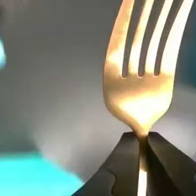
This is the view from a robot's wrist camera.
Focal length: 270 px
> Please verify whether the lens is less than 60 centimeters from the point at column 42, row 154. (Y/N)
Y.
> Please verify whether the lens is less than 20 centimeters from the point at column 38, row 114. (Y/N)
N.
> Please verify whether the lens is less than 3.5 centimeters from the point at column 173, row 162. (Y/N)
N.
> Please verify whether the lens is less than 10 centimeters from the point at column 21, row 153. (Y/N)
N.
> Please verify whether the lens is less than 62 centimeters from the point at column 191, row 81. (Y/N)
Y.
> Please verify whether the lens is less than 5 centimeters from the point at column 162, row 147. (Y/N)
N.
